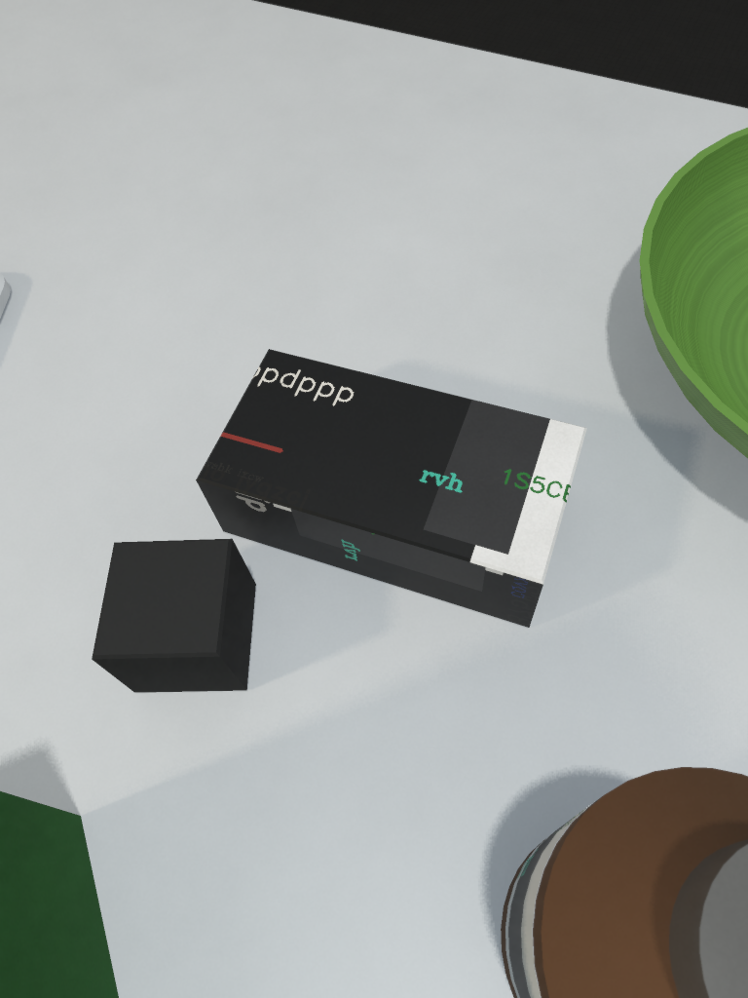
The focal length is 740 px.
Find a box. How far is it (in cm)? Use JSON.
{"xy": [395, 482], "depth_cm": 21.6}
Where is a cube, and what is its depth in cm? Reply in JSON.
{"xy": [176, 616], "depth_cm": 20.1}
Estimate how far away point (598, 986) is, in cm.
10.7
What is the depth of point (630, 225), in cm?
31.2
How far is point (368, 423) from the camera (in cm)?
22.8
